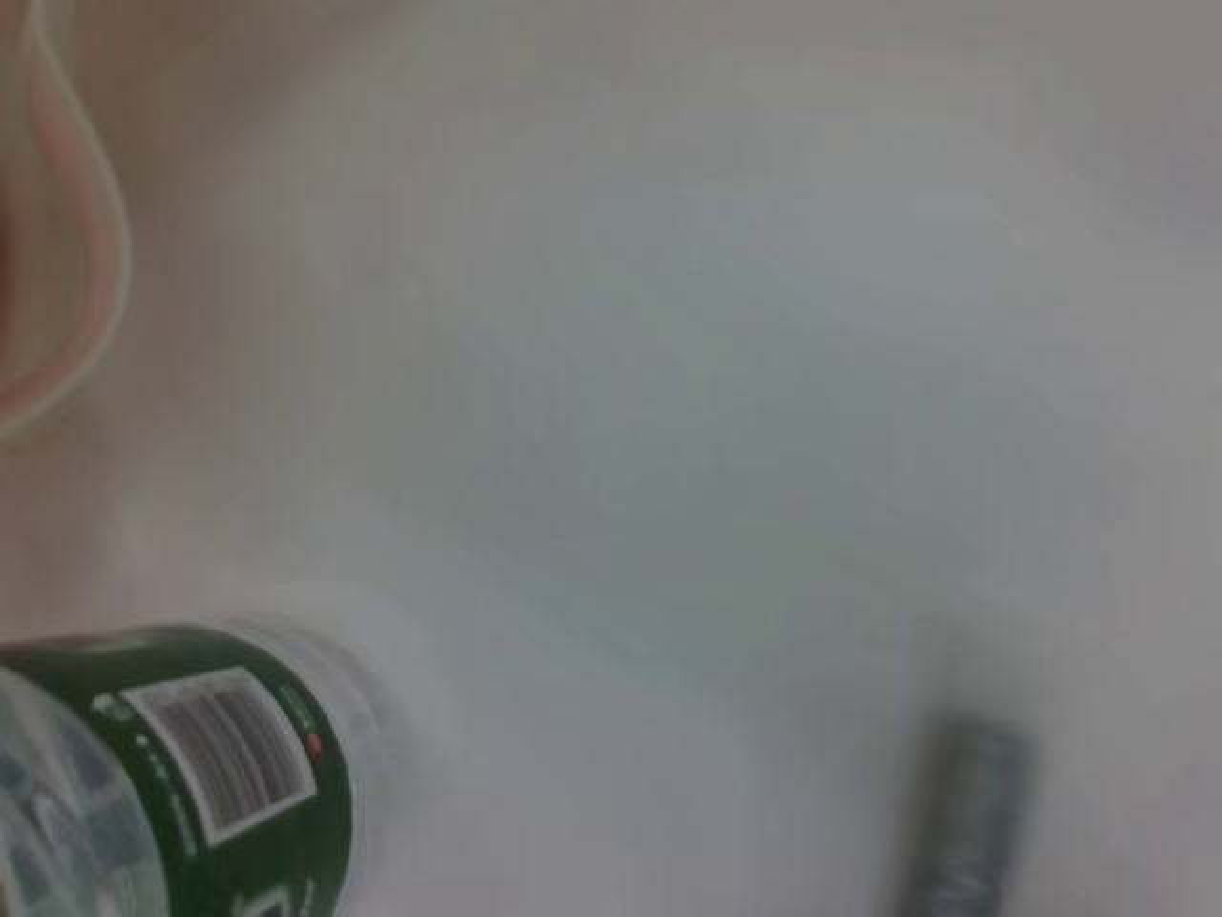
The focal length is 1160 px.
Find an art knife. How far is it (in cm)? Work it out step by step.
Location: (965, 812)
Endpoints: (921, 812), (1020, 833)
Apparent span = √((1020 − 921)² + (833 − 812)²) = 101 px
Actual span ≈ 1.5 cm
Depth = focal length × actual span ÷ apparent span = 1160 × 1.5 ÷ 101 = 17.2 cm
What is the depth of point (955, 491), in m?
0.187
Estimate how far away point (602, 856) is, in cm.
19.0
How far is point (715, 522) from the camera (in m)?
0.192
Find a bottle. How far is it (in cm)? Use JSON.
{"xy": [182, 774], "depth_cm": 13.2}
